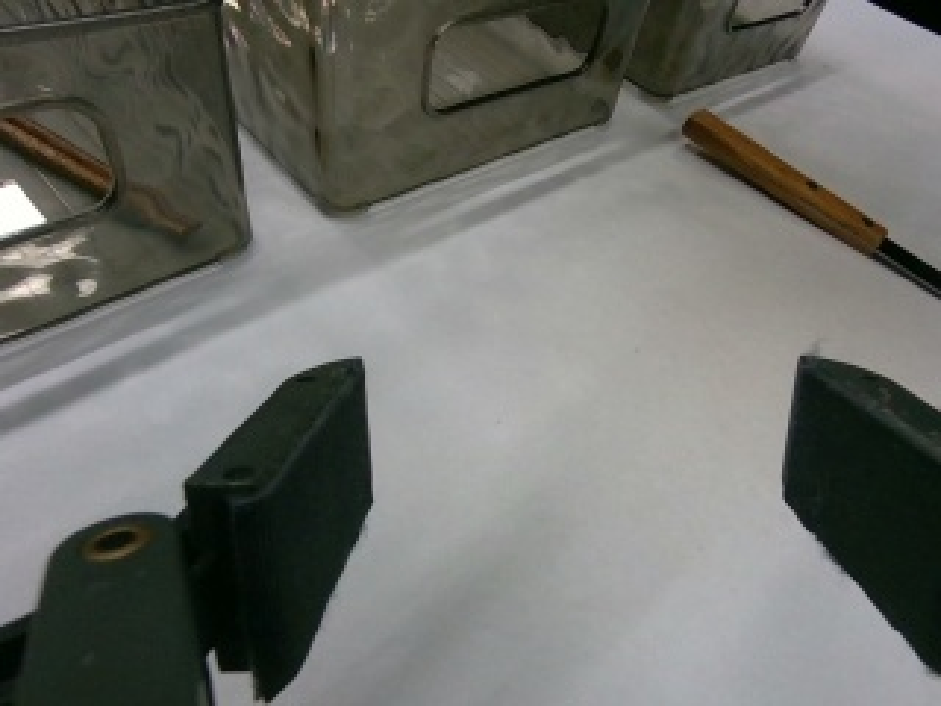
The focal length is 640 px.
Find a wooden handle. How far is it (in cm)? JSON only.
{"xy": [724, 145], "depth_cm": 27.8}
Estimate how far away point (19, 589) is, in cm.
12.7
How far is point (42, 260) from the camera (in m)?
0.15
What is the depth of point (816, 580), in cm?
16.3
